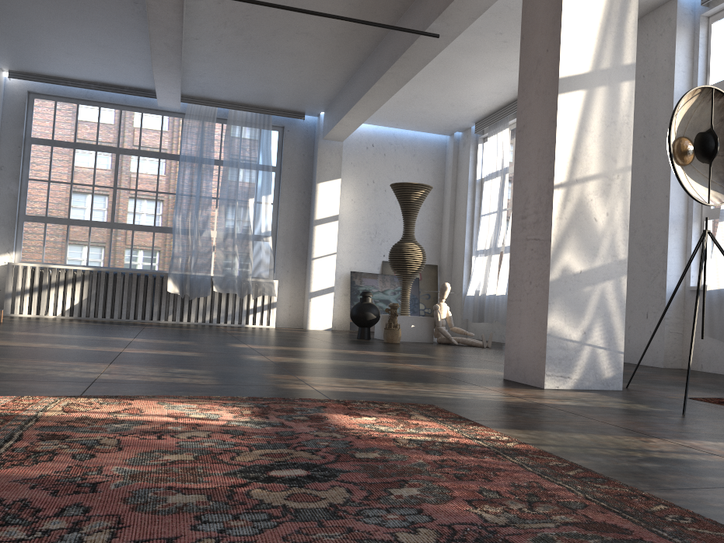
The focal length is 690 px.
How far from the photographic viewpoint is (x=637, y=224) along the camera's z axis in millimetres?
7586

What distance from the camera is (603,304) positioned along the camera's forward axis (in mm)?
4456

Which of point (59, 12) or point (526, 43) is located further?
point (59, 12)

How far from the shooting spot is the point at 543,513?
153 centimetres

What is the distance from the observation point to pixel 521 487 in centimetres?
175

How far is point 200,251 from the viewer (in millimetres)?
12047

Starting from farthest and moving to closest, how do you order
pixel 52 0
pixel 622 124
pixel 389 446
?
pixel 52 0, pixel 622 124, pixel 389 446

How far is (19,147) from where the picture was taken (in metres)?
11.8

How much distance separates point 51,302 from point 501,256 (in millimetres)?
7519

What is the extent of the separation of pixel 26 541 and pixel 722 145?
14.3ft

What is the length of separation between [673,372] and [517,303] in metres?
2.67

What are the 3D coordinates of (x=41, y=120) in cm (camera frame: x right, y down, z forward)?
(-536, -253, 1190)

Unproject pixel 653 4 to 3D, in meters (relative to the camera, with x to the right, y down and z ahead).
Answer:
(3.21, -2.94, 7.44)

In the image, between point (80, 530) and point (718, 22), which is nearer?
point (80, 530)

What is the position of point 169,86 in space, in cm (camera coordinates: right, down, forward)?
(-288, -276, 1051)

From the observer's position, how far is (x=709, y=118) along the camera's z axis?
423 cm

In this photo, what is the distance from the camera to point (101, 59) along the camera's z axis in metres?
10.7

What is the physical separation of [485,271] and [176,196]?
555 centimetres

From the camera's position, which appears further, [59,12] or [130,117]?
[130,117]

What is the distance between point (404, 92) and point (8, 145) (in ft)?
21.7

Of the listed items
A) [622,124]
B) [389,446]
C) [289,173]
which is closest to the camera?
[389,446]

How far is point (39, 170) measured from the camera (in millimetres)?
11854

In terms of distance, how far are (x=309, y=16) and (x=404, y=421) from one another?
273 inches
